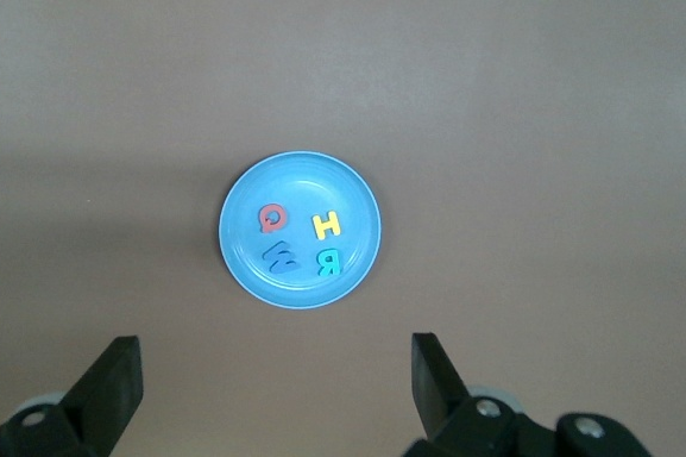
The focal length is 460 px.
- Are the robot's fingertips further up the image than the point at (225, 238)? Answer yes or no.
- No.
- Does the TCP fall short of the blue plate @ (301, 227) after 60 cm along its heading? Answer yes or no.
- no
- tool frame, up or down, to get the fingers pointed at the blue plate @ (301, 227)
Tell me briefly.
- It's down.
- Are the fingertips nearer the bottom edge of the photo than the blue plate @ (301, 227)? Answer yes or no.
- Yes.
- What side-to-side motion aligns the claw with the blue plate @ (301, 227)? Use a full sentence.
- Measured left/right from the fingertips, the blue plate @ (301, 227) sits 0.6 cm right.
